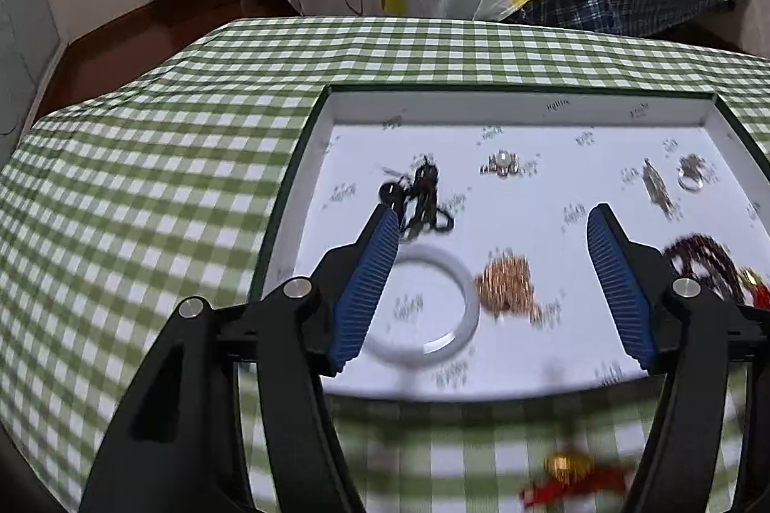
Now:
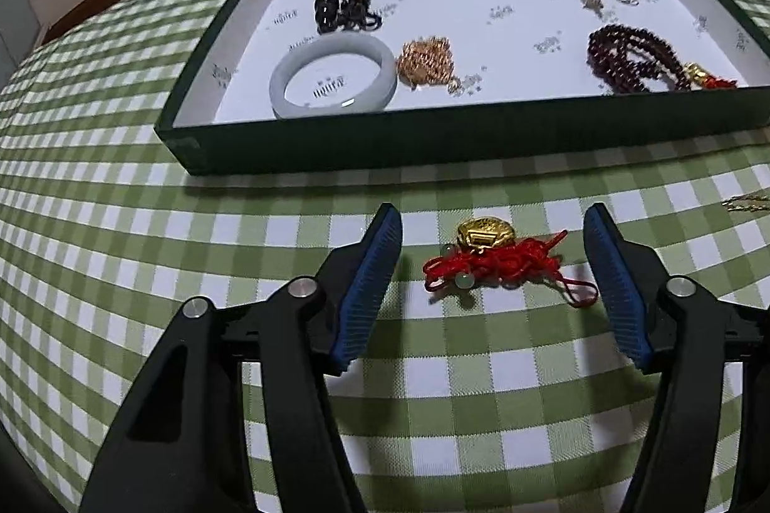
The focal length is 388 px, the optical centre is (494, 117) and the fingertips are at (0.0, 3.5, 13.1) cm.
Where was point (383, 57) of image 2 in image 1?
[463, 282]
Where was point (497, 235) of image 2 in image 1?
[578, 466]
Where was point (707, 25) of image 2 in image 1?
[760, 212]
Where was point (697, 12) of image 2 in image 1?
[752, 196]
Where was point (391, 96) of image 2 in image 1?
[475, 329]
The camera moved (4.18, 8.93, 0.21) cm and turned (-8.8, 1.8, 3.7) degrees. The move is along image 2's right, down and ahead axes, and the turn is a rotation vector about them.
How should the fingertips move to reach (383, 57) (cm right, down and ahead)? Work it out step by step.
Match in image 1: (463, 282)
Lens distortion: too large to triangulate
Estimated depth ≈ 19.5 cm
Right of the camera ≈ -5.8 cm
Down from the camera ≈ -3.1 cm
From the fingertips = (right, down, depth) - fingertips = (-5.8, -3.1, 19.5) - (0.0, 3.5, 13.1) = (-5.8, -6.6, 6.4) cm
If I closed now, would that point be between the fingertips? no
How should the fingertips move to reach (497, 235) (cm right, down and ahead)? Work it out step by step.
Match in image 1: (578, 466)
Lens distortion: too large to triangulate
Estimated depth ≈ 13.4 cm
Right of the camera = (x - centre x) * depth / focal length = (497 - 494) * 13.4 / 388 = 0.1 cm
Down from the camera = (y - centre y) * depth / focal length = (235 - 117) * 13.4 / 388 = 4.1 cm
From the fingertips = (right, down, depth) - fingertips = (0.1, 4.1, 13.4) - (0.0, 3.5, 13.1) = (0.1, 0.6, 0.3) cm
If I closed now, would that point be between the fingertips? yes
